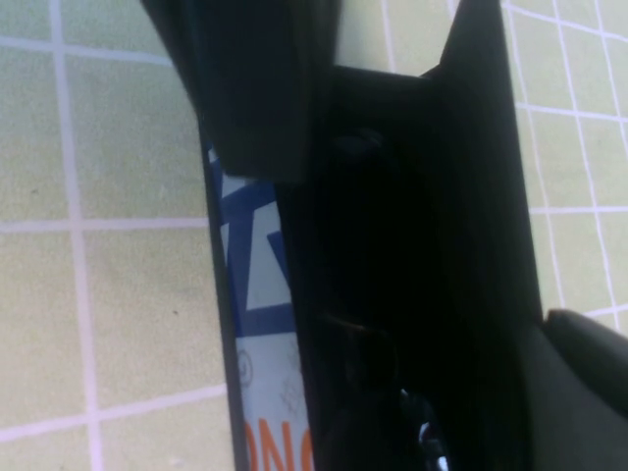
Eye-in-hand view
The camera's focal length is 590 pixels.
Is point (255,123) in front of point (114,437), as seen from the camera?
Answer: yes
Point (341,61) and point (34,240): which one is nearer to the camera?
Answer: It looks like point (34,240) is nearer.
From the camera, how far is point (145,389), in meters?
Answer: It's about 0.16 m away.
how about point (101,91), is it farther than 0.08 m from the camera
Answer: yes
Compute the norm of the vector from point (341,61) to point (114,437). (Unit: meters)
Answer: Just about 0.15 m.
